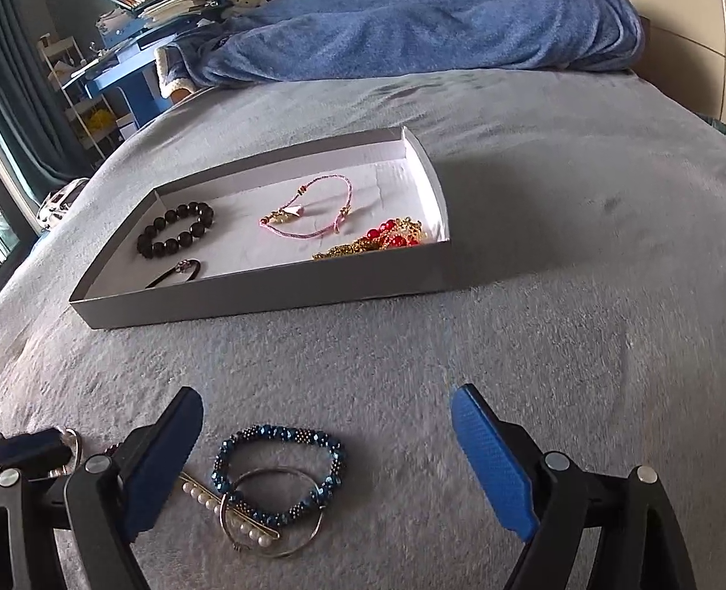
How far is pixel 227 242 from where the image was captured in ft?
0.959

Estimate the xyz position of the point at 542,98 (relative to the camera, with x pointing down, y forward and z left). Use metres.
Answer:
(-0.323, 0.466, -0.308)

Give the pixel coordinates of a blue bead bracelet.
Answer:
[280,473]

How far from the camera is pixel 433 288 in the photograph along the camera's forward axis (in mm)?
210

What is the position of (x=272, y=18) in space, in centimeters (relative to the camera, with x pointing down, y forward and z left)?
(-96.8, 91.8, 28.2)

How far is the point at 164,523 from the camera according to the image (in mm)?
130

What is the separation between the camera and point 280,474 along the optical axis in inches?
5.84

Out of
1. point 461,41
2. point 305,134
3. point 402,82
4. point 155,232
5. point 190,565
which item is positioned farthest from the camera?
point 461,41

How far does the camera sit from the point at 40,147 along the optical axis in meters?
1.180

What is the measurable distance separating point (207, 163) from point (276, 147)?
0.113 m

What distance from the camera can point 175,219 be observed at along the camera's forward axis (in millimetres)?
343

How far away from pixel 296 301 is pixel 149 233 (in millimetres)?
225

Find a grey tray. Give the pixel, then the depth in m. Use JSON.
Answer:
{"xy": [271, 302], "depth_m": 0.215}

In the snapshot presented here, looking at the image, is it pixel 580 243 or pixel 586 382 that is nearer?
pixel 586 382

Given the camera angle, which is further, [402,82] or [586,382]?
[402,82]

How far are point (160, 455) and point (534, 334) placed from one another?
18.4 centimetres

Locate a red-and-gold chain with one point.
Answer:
(386, 239)

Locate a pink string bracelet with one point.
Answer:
[311, 210]

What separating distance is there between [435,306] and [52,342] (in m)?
0.348

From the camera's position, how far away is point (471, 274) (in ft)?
0.720

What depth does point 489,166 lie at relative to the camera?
32.0 centimetres

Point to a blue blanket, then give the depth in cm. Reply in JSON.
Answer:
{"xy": [414, 27], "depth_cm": 68.6}

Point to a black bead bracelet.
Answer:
(175,228)
